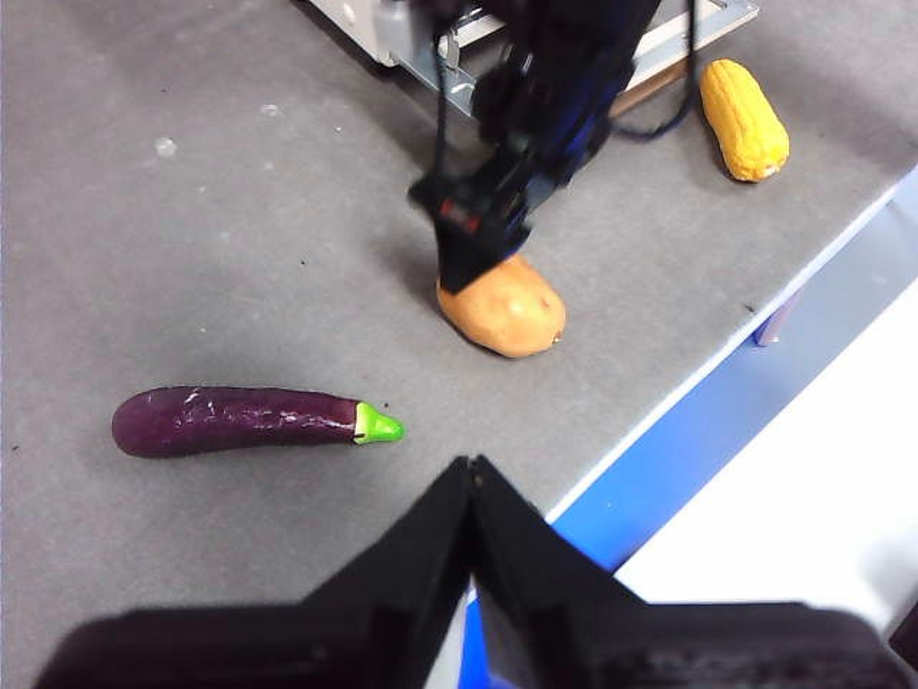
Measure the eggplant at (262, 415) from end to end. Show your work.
Physical size: about 15.3 cm
Edges: (111, 426), (375, 408)
Size in pixels = sqrt((375 - 111)^2 + (426 - 408)^2) = 265 px
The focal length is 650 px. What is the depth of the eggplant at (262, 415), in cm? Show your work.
Depth = focal length * physical size / size in pixels = 650 * 15.3 / 265 = 37.5 cm
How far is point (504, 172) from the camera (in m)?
0.367
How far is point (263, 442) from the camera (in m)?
0.395
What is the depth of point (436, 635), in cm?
8.7
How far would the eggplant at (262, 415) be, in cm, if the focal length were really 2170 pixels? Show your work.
Depth = focal length * physical size / size in pixels = 2170 * 15.3 / 265 = 125.3 cm
